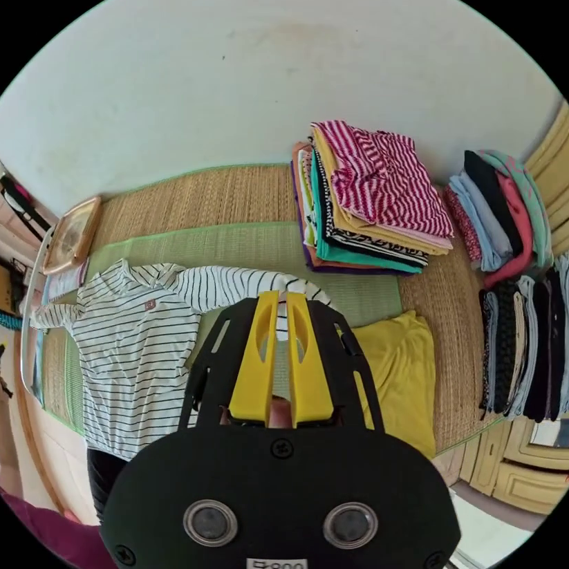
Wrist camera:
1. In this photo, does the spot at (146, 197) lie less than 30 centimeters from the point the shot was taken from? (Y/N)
N
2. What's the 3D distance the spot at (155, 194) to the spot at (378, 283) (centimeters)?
97 centimeters
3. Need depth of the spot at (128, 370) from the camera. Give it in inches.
17 inches
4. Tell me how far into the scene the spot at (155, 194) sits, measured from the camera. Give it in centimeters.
71 centimeters
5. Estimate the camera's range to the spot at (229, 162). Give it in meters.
0.72 meters
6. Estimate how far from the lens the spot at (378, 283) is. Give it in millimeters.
566 millimeters
